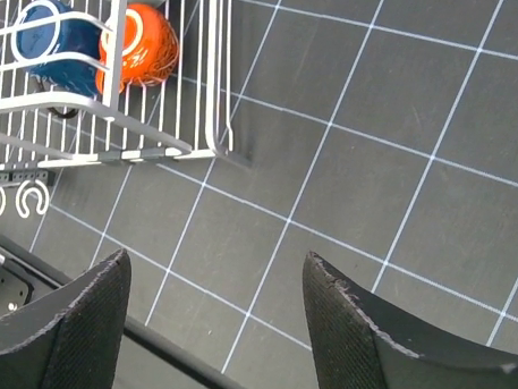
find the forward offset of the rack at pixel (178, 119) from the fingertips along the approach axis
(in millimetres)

The approach-axis offset between the TCP and the rack at pixel (178, 119) is 324 mm.

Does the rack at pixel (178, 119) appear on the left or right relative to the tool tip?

For alignment with the rack at pixel (178, 119), the direction of travel is left.

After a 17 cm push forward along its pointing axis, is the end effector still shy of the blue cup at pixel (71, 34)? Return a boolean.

True

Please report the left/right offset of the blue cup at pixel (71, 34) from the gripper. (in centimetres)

The side-to-side move that centers the gripper on the blue cup at pixel (71, 34) is 15.7 cm to the left.

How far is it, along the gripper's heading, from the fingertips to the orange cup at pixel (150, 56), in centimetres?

In the pointing direction, the distance still to close between the jaws and the orange cup at pixel (150, 56) is 32.5 cm.

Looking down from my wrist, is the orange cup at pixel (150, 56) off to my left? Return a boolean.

True

